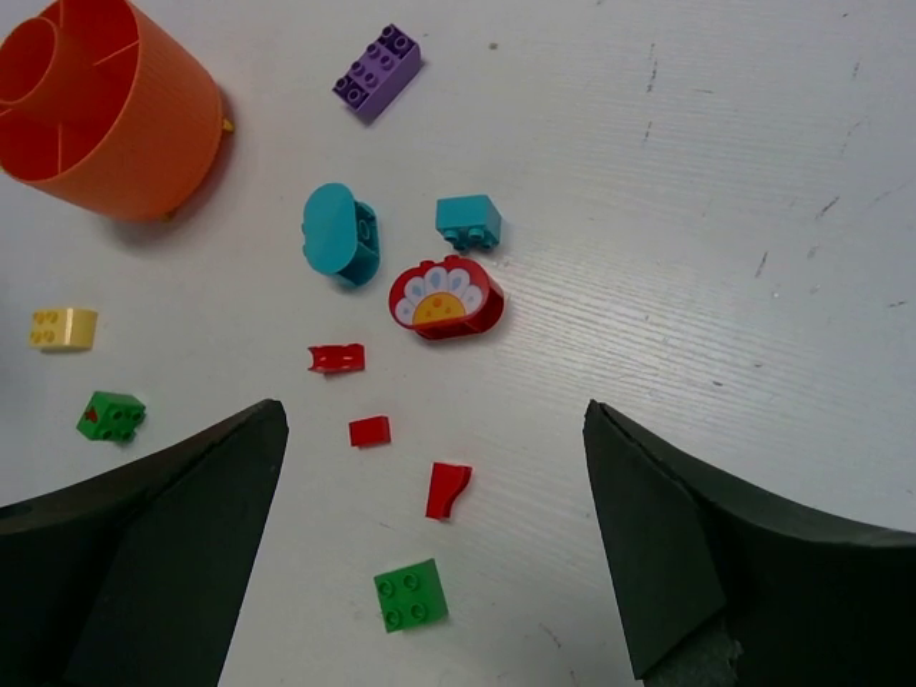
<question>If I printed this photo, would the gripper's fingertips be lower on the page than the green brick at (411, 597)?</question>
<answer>no</answer>
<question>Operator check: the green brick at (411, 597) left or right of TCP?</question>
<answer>left</answer>
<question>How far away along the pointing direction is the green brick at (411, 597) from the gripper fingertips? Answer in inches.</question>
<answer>0.4 inches</answer>
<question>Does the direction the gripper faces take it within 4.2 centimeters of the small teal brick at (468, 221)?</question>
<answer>no</answer>
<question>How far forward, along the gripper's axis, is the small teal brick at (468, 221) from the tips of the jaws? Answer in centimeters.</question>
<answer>18.5 centimeters</answer>
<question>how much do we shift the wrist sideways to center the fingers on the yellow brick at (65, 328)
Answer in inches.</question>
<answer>left 12.5 inches</answer>
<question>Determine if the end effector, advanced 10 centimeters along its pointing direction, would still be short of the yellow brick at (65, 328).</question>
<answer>yes</answer>
